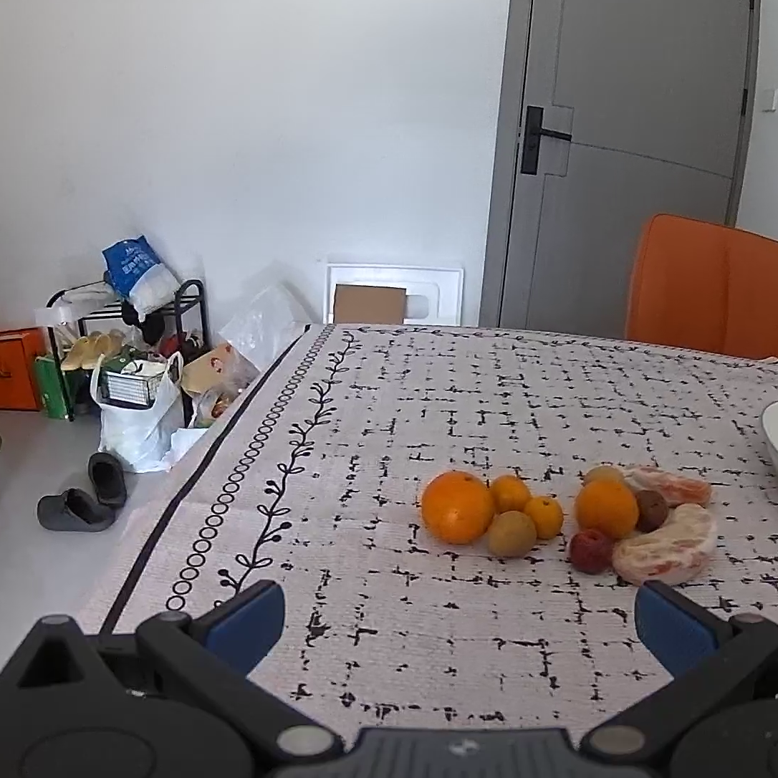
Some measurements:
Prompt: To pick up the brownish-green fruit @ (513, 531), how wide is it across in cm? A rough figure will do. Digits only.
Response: 3

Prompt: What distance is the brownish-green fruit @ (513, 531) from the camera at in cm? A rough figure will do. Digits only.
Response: 28

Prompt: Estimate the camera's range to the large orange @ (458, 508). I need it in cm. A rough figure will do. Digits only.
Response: 28

